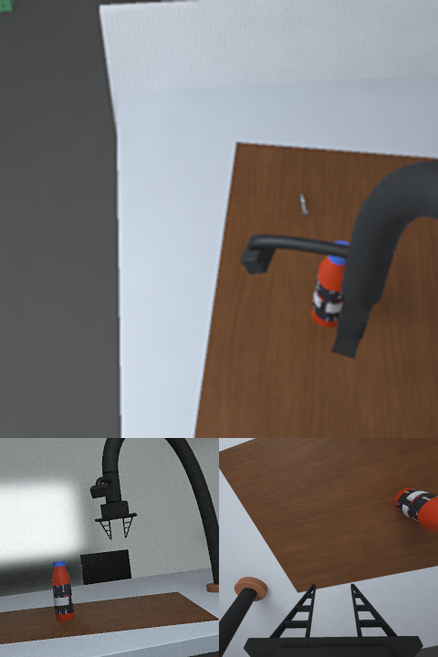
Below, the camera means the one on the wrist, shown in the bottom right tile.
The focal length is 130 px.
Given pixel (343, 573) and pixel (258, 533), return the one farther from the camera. Pixel (343, 573), I'd say.
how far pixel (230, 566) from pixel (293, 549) Around 19.3 centimetres.
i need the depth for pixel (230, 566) Close to 36.9 centimetres.
